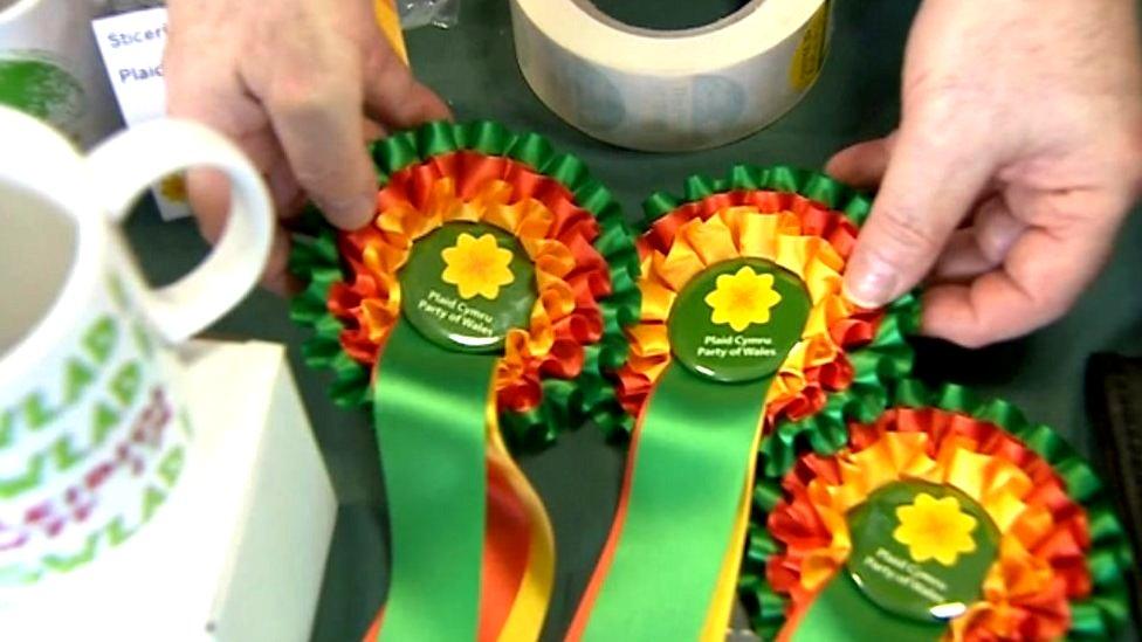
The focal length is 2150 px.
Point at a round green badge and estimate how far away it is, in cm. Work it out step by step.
Pixel: (921, 550)
Edge pixels: (851, 535), (990, 565)
Size in the image = √((990 - 851)² + (565 - 535)²) = 142 px
Real size ≈ 4.3 cm
Depth = focal length · real size / size in the image = 2150 · 4.3 / 142 = 65.1 cm
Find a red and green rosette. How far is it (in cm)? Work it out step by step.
Pixel: (937, 531)
Edge pixels: (751, 538), (1120, 527)
Size in the image = √((1120 - 751)² + (538 - 527)²) = 369 px
Real size ≈ 11.3 cm
Depth = focal length · real size / size in the image = 2150 · 11.3 / 369 = 65.8 cm
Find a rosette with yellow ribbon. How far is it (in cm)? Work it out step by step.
Pixel: (731, 384)
Edge pixels: (640, 636), (809, 173)
Size in the image = √((809 - 640)² + (636 - 173)²) = 493 px
Real size ≈ 15.7 cm
Depth = focal length · real size / size in the image = 2150 · 15.7 / 493 = 68.5 cm
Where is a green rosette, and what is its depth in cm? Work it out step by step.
Pixel: (469, 357)
Edge pixels: (459, 637), (480, 122)
Size in the image = √((480 - 459)² + (637 - 122)²) = 515 px
Real size ≈ 16.6 cm
Depth = focal length · real size / size in the image = 2150 · 16.6 / 515 = 69.3 cm
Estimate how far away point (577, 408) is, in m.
0.696
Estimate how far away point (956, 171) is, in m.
0.651
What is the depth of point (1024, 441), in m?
0.672
